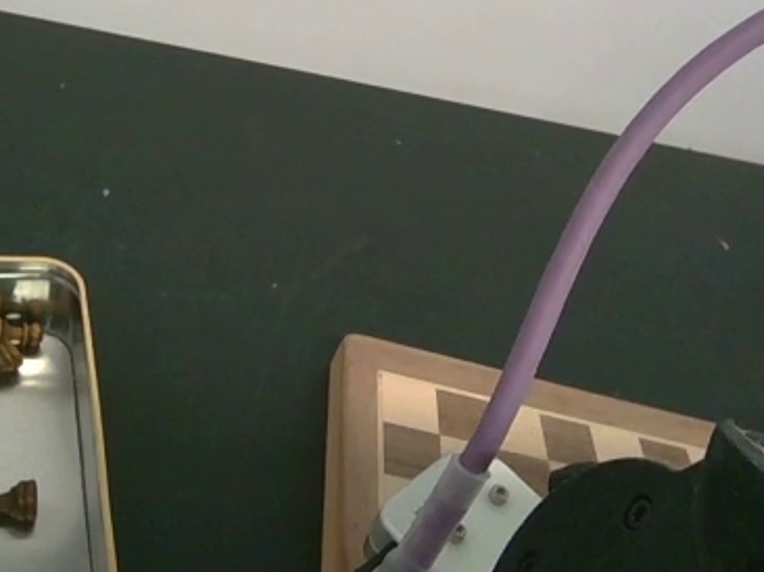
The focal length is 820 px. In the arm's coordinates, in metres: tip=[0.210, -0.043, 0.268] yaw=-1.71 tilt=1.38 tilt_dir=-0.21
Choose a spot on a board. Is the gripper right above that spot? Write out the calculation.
Board: pixel (403, 406)
Spot straight below the gripper: below the image
Offset right in the image ≈ 0.118 m
Offset up in the image ≈ 0.213 m
Image right, in the arm's axes = (cos(yaw), sin(yaw)) = (cos(-1.71), sin(-1.71)) = (-0.139, -0.990)
Image up, in the arm's axes = (-sin(yaw), cos(yaw)) = (0.990, -0.139)
Move = offset right × image right + offset up × image up = 0.118 × (-0.139, -0.990) + 0.213 × (0.990, -0.139) = (0.194, -0.146) m
Target = tip + move = (0.210, -0.043) + (0.194, -0.146) = (0.404, -0.189) m
Length of the move = √(0.194² + (-0.146)²) = 0.243 m
Lined up (within 0.02 m)? 0.243 ≥ 0.02, so no
